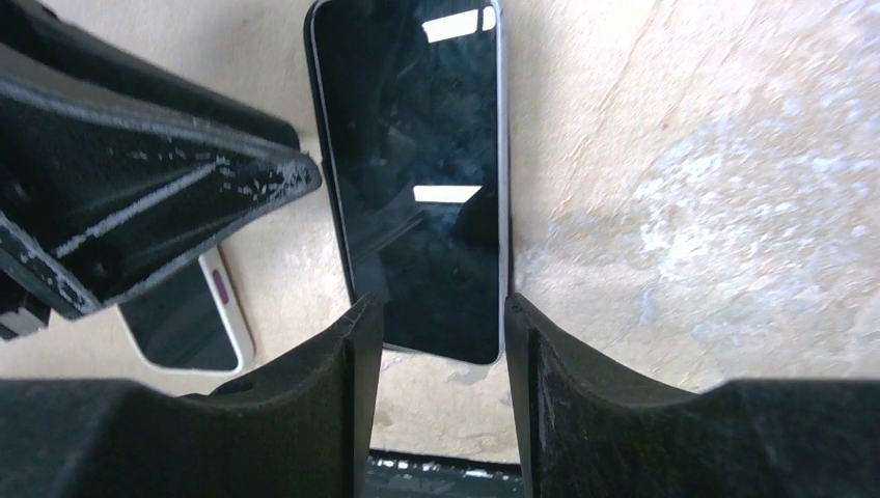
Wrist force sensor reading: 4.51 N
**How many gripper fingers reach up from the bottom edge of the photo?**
Two fingers

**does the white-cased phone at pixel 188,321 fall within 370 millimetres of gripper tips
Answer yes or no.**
yes

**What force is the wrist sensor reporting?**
The wrist sensor is reporting 4.51 N.

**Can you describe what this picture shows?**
A robot gripper is pointed at a dark, shiny, phone-like device lying on a mottled beige surface, with a smaller pale-edged device and a worn black object to the left.

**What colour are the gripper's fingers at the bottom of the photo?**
The gripper's fingers are black.

